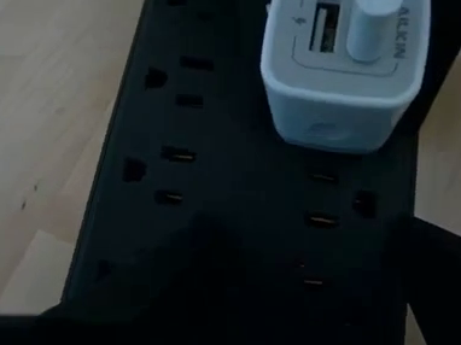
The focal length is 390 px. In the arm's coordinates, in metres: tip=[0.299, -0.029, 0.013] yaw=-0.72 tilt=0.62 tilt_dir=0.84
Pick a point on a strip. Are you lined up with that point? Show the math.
Strip: at (229, 181)
Where the gripper would land, going straight down: (304, 228)
Gap right in the picture ≈ -0.020 m
Gap up in the picture ≈ 0.012 m
Picture right, in the arm's axes = (cos(yaw), sin(yaw)) = (cos(-0.72), sin(-0.72)) = (0.752, -0.659)
Picture up, in the arm's axes = (-sin(yaw), cos(yaw)) = (0.659, 0.752)
Move = gap right · picture right + gap up · picture up = -0.020 · (0.752, -0.659) + 0.012 · (0.659, 0.752) = (-0.007, 0.022) m
Target = tip + move = (0.299, -0.029) + (-0.007, 0.022) = (0.292, -0.007) m
Length of the move = √((-0.007)² + 0.022²) = 0.023 m
Lined up (within 0.02 m)? 0.023 ≥ 0.02, so no
